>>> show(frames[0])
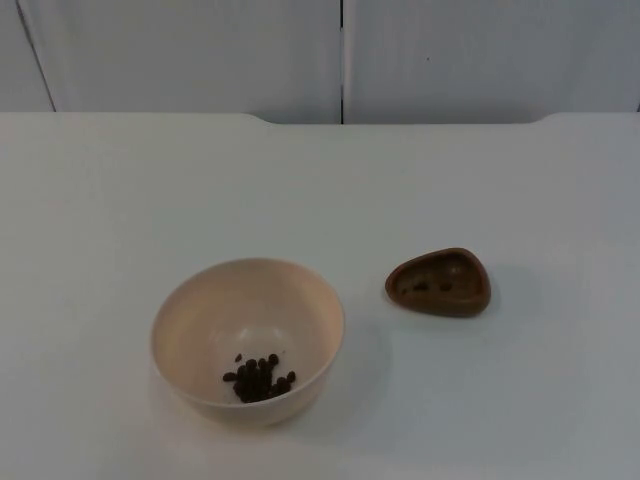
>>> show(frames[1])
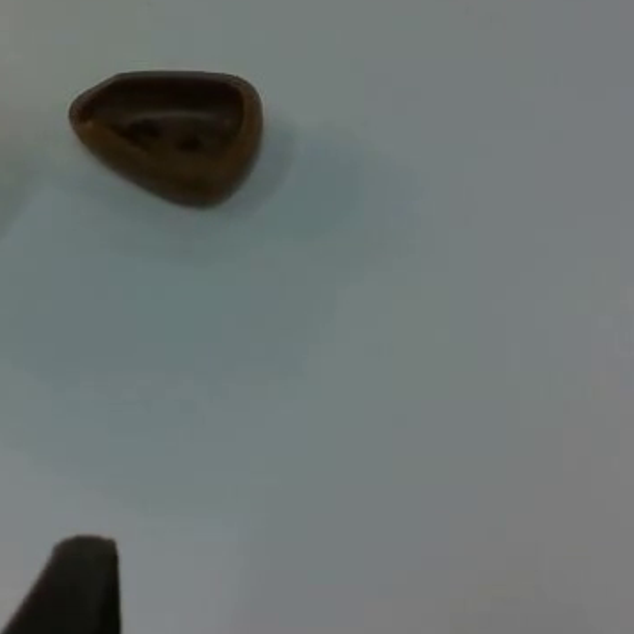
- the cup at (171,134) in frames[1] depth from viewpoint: 20.3 inches
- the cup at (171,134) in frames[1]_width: 3.4 inches
